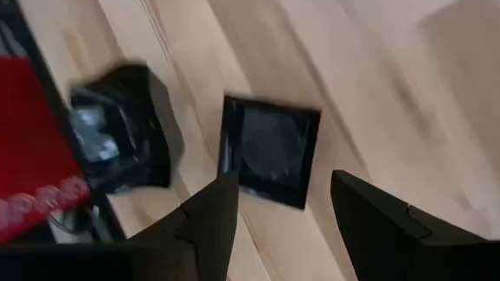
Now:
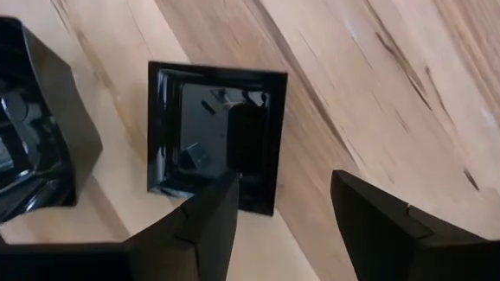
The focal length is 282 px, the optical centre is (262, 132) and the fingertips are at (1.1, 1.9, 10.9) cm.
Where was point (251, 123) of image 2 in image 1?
[292, 142]
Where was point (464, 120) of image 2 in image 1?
[460, 157]
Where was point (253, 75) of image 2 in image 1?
[297, 110]
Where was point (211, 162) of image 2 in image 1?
[263, 168]
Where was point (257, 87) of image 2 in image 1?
[299, 117]
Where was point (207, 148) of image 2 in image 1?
[261, 158]
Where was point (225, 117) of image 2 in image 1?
[274, 136]
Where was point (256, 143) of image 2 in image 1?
[295, 157]
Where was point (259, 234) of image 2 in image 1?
[294, 225]
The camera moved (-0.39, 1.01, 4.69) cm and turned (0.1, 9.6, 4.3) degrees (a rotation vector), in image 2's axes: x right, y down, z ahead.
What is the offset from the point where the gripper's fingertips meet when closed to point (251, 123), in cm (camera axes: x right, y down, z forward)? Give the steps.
Match in image 1: (292, 142)
Lens distortion: small
Corrected for the turn = (292, 142) rotated by (-0.1, -9.6, -4.3) degrees = (245, 142)
Parallax in y = 142 - 123 = 19 px
Pixels from centre = 142 - 132 = 10 px
Depth = (focal length × move down - pixels from centre × move ahead) / parallax = (282 × 1.01 - 10 × 4.69) / 19 = (284.82 - 46.9) / 19 = 237.92 / 19 = 12.5 cm
Right of the camera = (x - centre x) × depth / focal length = (251 - 262) × 12.5 / 282 = -0.5 cm
Down from the camera = (y - centre y) × depth / focal length = (123 - 132) × 12.5 / 282 = -0.4 cm
From the fingertips = (right, down, depth) - fingertips = (-0.5, -0.4, 12.5) - (1.1, 1.9, 10.9) = (-1.6, -2.3, 1.6) cm
Between the fingers? no
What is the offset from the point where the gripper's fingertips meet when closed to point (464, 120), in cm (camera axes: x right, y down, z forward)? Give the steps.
Match in image 1: (460, 157)
Lens distortion: small
Corrected for the turn = (460, 157) rotated by (-0.1, -9.6, -4.3) degrees = (398, 143)
Parallax in x = 398 - 464 = -66 px
Pixels from centre = 398 - 262 = 136 px
Depth = (focal length × move right - pixels from centre × move ahead) / parallax = (282 × (-0.39) - 136 × 4.69) / (-66) = (-109.98 - 637.84) / (-66) = -747.82 / (-66) = 11.3 cm
Right of the camera = (x - centre x) × depth / focal length = (464 - 262) × 11.3 / 282 = 8.1 cm
Down from the camera = (y - centre y) × depth / focal length = (120 - 132) × 11.3 / 282 = -0.5 cm
From the fingertips = (right, down, depth) - fingertips = (8.1, -0.5, 11.3) - (1.1, 1.9, 10.9) = (7.0, -2.4, 0.4) cm
Between the fingers? no
